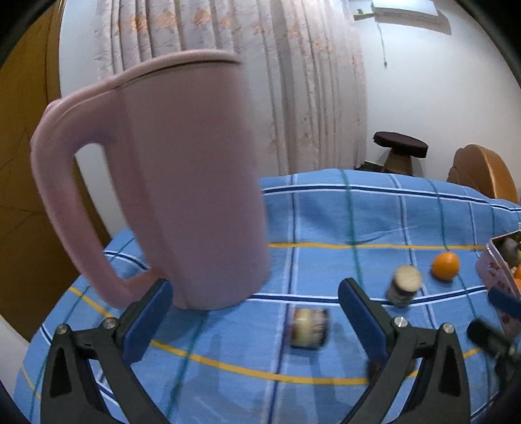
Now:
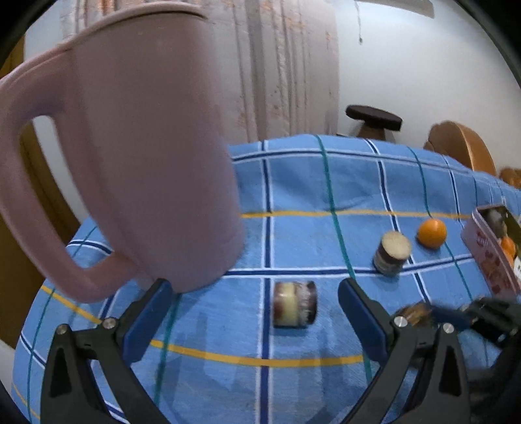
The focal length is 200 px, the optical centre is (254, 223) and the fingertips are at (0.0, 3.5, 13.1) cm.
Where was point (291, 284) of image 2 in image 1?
[307, 309]
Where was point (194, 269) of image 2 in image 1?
[222, 290]
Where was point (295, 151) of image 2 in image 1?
[321, 186]
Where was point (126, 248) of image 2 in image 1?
[164, 266]
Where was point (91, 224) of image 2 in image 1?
[125, 239]
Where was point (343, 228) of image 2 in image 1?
[362, 261]
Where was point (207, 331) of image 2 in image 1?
[228, 345]
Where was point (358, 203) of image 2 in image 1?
[378, 237]
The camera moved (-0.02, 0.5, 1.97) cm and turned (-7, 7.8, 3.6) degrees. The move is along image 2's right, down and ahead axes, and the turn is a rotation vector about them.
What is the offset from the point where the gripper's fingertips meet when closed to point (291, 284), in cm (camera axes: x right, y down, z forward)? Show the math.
Match in image 1: (307, 309)
Lens distortion: too large to triangulate
Depth ~ 13.2 cm
Right of the camera ~ 2.5 cm
Down from the camera ~ 4.2 cm
From the fingertips = (right, down, depth) - fingertips = (2.5, 4.2, 13.2) - (0.0, 3.5, 13.1) = (2.5, 0.7, 0.1) cm
Is that point where the fingertips would close? maybe
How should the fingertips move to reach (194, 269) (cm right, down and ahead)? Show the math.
Match in image 1: (222, 290)
Lens distortion: small
Without the rotation = (222, 290) rotated by (7, -7.8, -3.6) degrees = (198, 268)
Shift in x = 198 - 194 = 4 px, too small to triangulate
Depth ~ 15.3 cm
Right of the camera ~ -4.8 cm
Down from the camera ~ 3.7 cm
From the fingertips = (right, down, depth) - fingertips = (-4.8, 3.7, 15.3) - (0.0, 3.5, 13.1) = (-4.8, 0.2, 2.2) cm
Is that point where the fingertips would close? no
